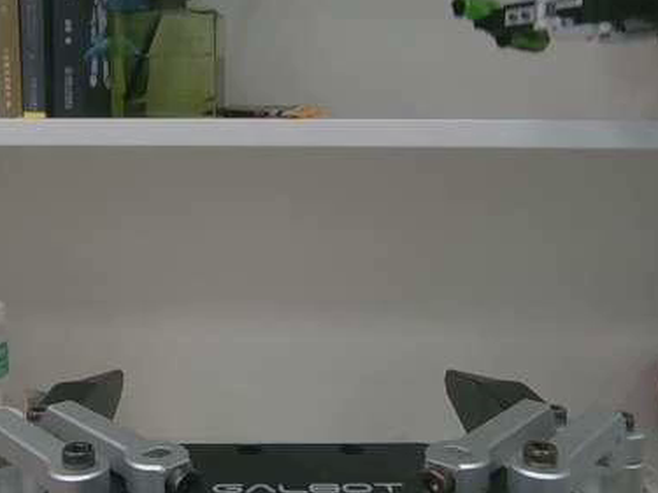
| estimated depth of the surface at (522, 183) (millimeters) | 725 |
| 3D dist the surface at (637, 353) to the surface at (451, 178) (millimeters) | 272 |
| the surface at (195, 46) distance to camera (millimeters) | 557 |
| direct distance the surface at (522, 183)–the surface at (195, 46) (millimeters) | 362 |
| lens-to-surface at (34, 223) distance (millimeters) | 702 |
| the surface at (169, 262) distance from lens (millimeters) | 718 |
